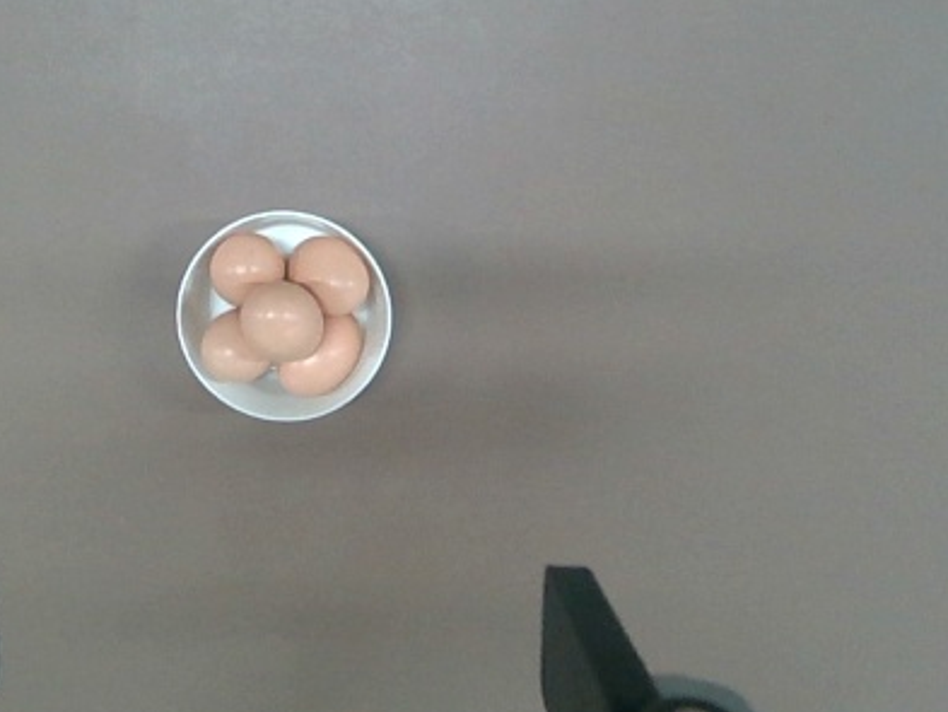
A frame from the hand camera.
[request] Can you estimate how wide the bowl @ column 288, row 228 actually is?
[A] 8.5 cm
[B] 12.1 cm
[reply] [B]
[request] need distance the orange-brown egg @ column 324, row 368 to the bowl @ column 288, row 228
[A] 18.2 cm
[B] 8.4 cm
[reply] [B]
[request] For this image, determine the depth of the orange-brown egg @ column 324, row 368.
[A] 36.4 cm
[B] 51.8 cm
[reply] [B]
